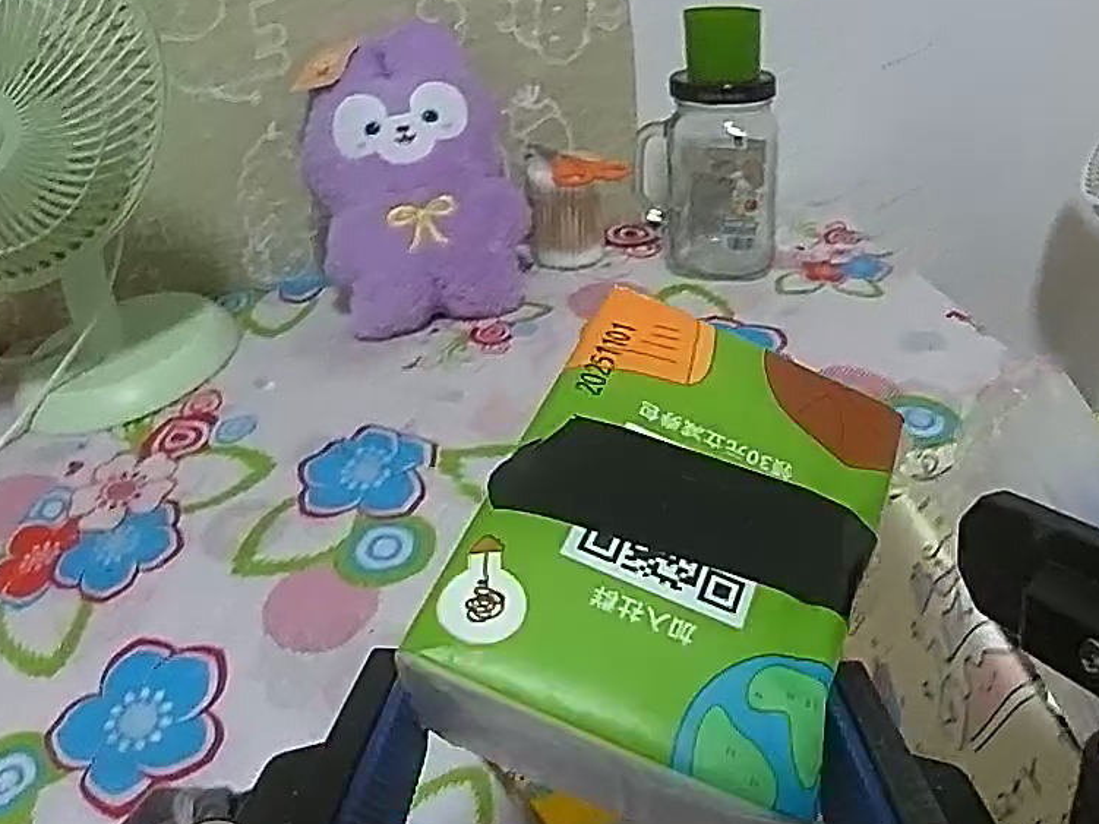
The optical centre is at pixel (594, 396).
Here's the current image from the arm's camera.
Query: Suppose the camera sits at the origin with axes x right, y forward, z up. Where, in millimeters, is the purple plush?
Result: [-137, 557, 186]
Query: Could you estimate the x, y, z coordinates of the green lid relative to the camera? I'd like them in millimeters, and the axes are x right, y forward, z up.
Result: [69, 541, 262]
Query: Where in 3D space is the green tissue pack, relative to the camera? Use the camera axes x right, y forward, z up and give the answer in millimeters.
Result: [3, 104, -21]
